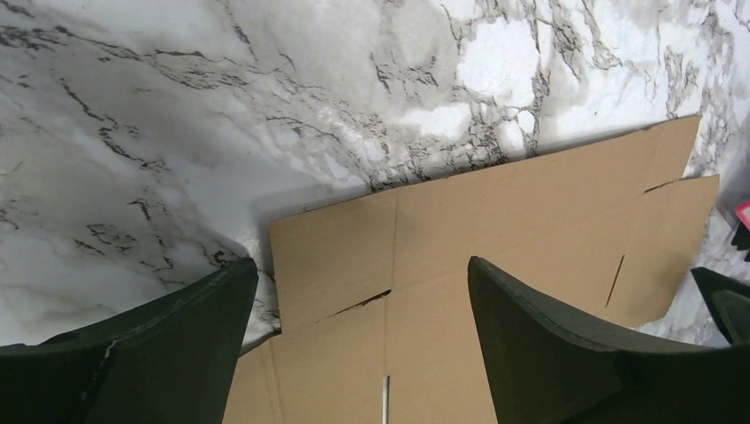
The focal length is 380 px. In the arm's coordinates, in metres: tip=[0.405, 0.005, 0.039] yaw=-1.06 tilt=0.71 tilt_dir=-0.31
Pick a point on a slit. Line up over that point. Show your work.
Slit: pixel (623, 255)
Spot straight below the gripper: (335, 244)
Error right in the picture ≈ 0.281 m
Error up in the picture ≈ -0.090 m
Picture right, in the arm's axes = (cos(yaw), sin(yaw)) = (cos(-1.06), sin(-1.06)) = (0.489, -0.872)
Picture up, in the arm's axes = (-sin(yaw), cos(yaw)) = (0.872, 0.489)
Move = error right * picture right + error up * picture up = 0.281 * (0.489, -0.872) + (-0.090) * (0.872, 0.489) = (0.059, -0.289) m
New position = tip + move = (0.405, 0.005) + (0.059, -0.289) = (0.464, -0.284) m
Distance to move = sqrt(0.059^2 + (-0.289)^2) = 0.295 m
Lined up to begin with (within 0.02 m)? 0.295 >= 0.02, so no
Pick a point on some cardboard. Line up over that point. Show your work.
Cardboard: pixel (582, 216)
Spot straight below the gripper: (335, 244)
Error right in the picture ≈ 0.193 m
Error up in the picture ≈ -0.032 m (measured in the arm's xy plane; from this camera angle, the point appears above the landing spot)
Picture right, in the arm's axes = (cos(yaw), sin(yaw)) = (cos(-1.06), sin(-1.06)) = (0.489, -0.872)
Picture up, in the arm's axes = (-sin(yaw), cos(yaw)) = (0.872, 0.489)
Move = error right * picture right + error up * picture up = 0.193 * (0.489, -0.872) + (-0.032) * (0.872, 0.489) = (0.066, -0.184) m
New position = tip + move = (0.405, 0.005) + (0.066, -0.184) = (0.471, -0.179) m
Distance to move = sqrt(0.066^2 + (-0.184)^2) = 0.195 m
Lined up to begin with (within 0.02 m)? 0.195 >= 0.02, so no
